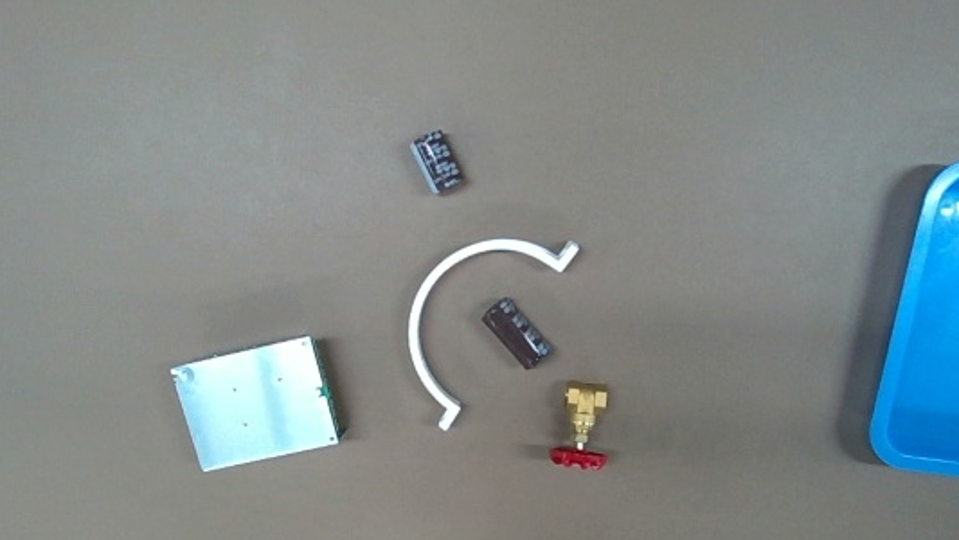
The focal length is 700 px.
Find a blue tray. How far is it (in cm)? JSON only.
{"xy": [949, 391], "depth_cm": 61.5}
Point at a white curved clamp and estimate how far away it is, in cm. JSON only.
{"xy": [524, 247], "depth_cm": 59.6}
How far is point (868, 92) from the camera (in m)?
0.576
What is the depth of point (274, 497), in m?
0.668
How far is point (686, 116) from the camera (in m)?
0.586
